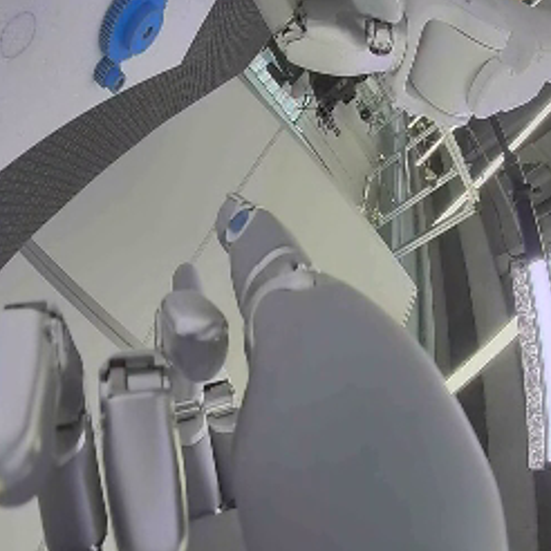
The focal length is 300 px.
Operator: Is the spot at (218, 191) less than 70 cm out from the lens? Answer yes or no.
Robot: no
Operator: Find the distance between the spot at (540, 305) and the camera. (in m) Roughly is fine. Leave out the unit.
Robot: 0.52
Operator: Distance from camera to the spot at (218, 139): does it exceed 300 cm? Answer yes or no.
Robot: no
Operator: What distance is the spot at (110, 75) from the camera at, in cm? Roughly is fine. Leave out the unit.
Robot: 21
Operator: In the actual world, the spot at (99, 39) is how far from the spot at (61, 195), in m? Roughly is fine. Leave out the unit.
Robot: 0.19
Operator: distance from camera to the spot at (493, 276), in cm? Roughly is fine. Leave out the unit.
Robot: 243
